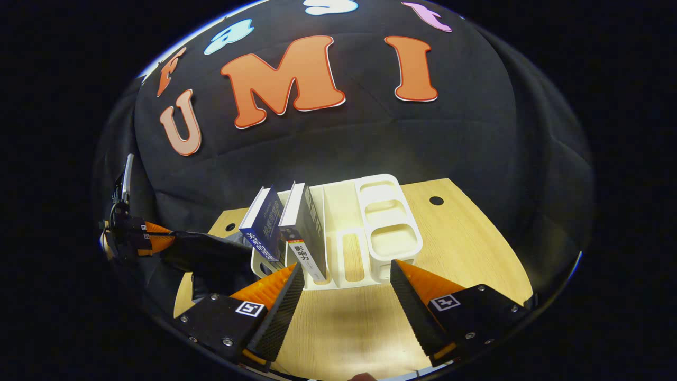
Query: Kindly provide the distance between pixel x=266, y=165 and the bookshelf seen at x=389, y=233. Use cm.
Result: 48.8 centimetres
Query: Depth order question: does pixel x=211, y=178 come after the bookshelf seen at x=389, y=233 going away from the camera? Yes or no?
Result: Yes
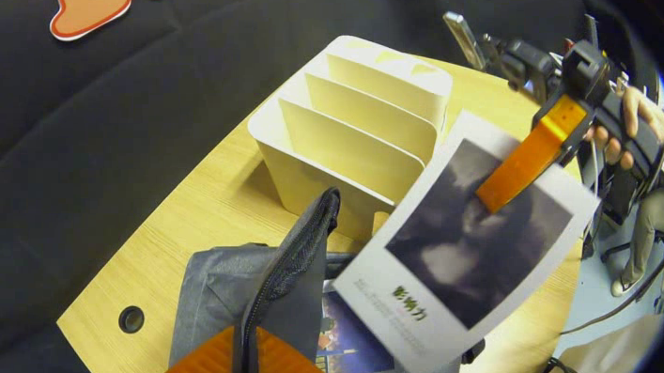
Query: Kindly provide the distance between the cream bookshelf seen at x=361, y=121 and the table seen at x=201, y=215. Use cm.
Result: 35.1 centimetres
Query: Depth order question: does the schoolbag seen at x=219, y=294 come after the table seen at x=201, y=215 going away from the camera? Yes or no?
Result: No
